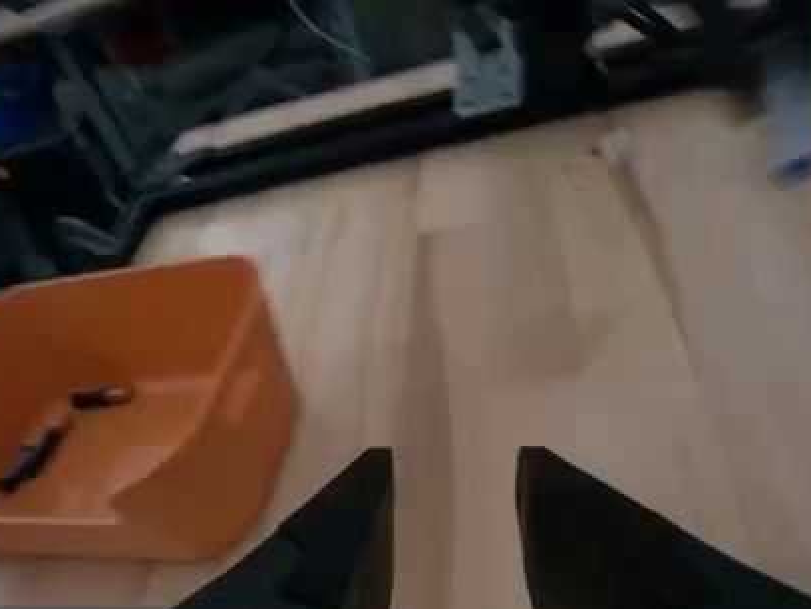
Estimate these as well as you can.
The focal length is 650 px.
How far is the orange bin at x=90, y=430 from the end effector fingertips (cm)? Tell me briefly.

33.9 centimetres away.

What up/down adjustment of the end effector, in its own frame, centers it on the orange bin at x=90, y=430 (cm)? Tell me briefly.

Move 11.5 centimetres down.

